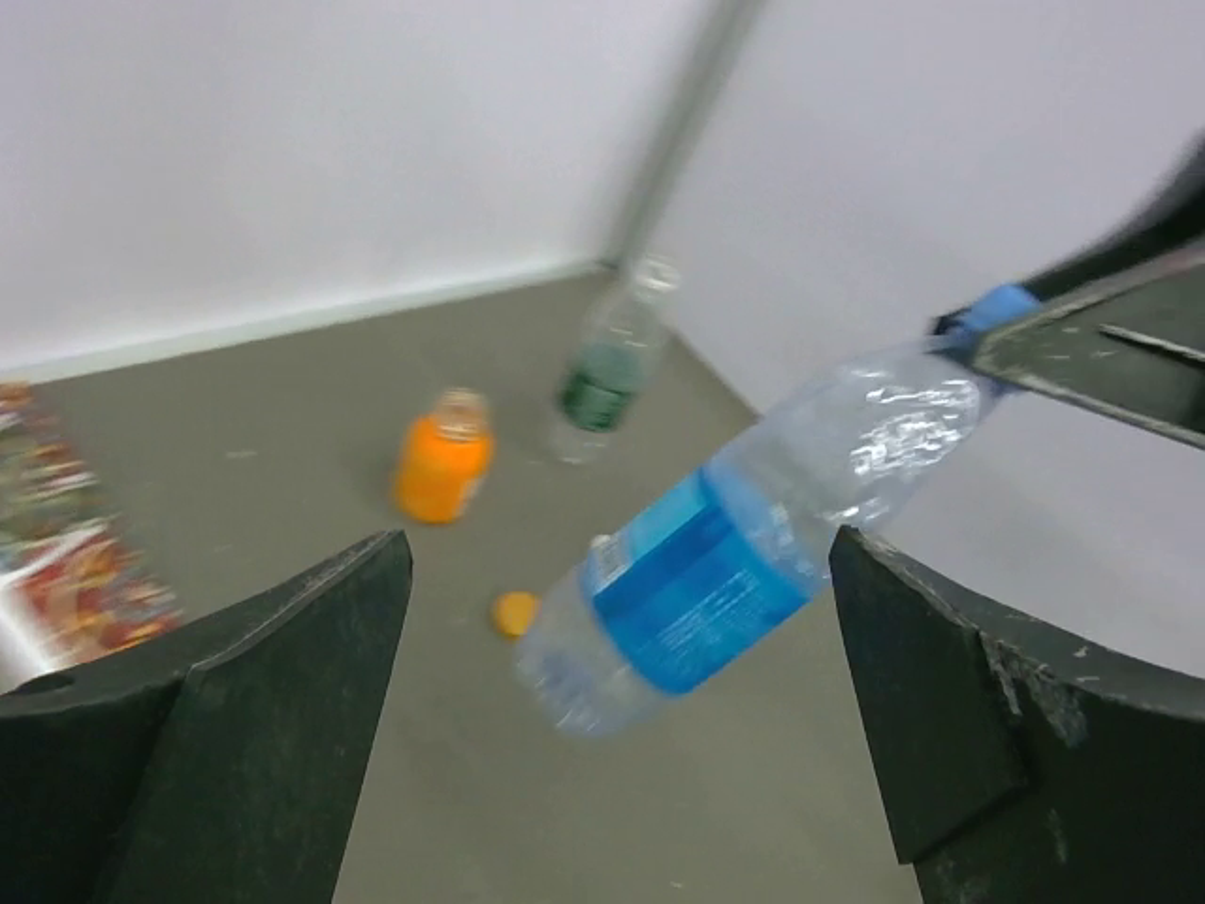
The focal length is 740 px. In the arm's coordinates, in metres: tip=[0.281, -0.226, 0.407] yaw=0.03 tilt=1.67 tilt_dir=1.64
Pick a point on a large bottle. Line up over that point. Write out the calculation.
Large bottle: pixel (674, 594)
Going straight down, the gripper lands: below the picture
Error right in the picture ≈ 0.052 m
Error up in the picture ≈ 0.053 m
Picture right, in the arm's axes = (cos(yaw), sin(yaw)) = (cos(0.03), sin(0.03)) = (1.000, 0.030)
Picture up, in the arm's axes = (-sin(yaw), cos(yaw)) = (-0.030, 1.000)
Move = error right · picture right + error up · picture up = 0.052 · (1.000, 0.030) + 0.053 · (-0.030, 1.000) = (0.050, 0.055) m
Target = tip + move = (0.281, -0.226) + (0.050, 0.055) = (0.331, -0.171) m
Length of the move = √(0.050² + 0.055²) = 0.074 m
Already lined up (within 0.02 m)? 0.074 ≥ 0.02, so no
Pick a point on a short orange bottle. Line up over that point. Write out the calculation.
Short orange bottle: pixel (449, 443)
Going straight down, the gripper lands: below the picture
Error right in the picture ≈ -0.026 m
Error up in the picture ≈ 0.311 m
Picture right, in the arm's axes = (cos(yaw), sin(yaw)) = (cos(0.03), sin(0.03)) = (1.000, 0.030)
Picture up, in the arm's axes = (-sin(yaw), cos(yaw)) = (-0.030, 1.000)
Move = error right · picture right + error up · picture up = -0.026 · (1.000, 0.030) + 0.311 · (-0.030, 1.000) = (-0.035, 0.310) m
Target = tip + move = (0.281, -0.226) + (-0.035, 0.310) = (0.246, 0.084) m
Length of the move = √((-0.035)² + 0.310²) = 0.312 m
Already lined up (within 0.02 m)? 0.312 ≥ 0.02, so no
